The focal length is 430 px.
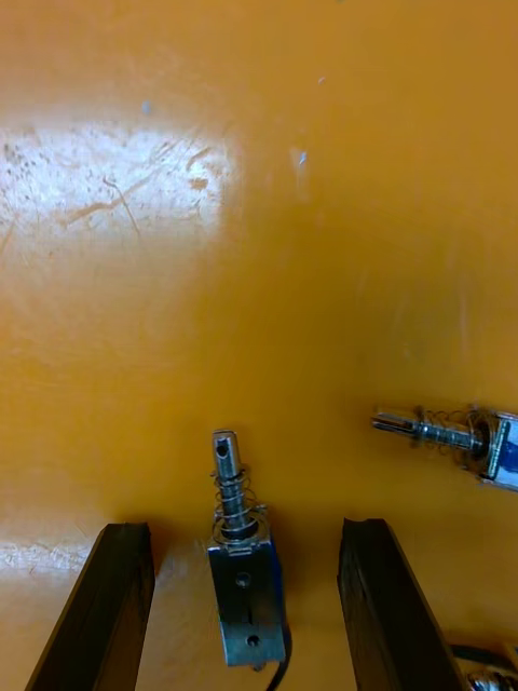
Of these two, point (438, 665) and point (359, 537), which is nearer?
point (438, 665)

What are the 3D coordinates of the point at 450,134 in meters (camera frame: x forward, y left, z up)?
(0.091, -0.044, 0.043)

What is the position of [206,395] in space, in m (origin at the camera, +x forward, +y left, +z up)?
(0.098, 0.010, -0.014)

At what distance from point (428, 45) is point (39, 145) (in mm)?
85

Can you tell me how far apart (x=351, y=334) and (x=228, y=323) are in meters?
0.03

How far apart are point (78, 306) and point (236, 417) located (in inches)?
1.72

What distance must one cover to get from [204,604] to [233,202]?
9.8 cm

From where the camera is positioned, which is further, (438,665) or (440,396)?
(440,396)

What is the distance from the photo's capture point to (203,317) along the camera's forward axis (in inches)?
3.75

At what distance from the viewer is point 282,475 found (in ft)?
0.33

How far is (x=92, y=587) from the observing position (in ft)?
0.26

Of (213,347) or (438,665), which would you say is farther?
(213,347)

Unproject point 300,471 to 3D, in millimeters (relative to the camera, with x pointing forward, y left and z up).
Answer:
(101, -12, -32)

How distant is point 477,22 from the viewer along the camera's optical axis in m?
0.09

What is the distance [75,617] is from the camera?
2.91 inches

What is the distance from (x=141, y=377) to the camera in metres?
0.10

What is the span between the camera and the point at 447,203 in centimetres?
9.3

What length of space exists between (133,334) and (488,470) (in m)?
0.08

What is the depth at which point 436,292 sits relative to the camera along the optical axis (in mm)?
95

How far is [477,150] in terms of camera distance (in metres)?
0.09

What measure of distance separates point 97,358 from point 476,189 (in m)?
0.09
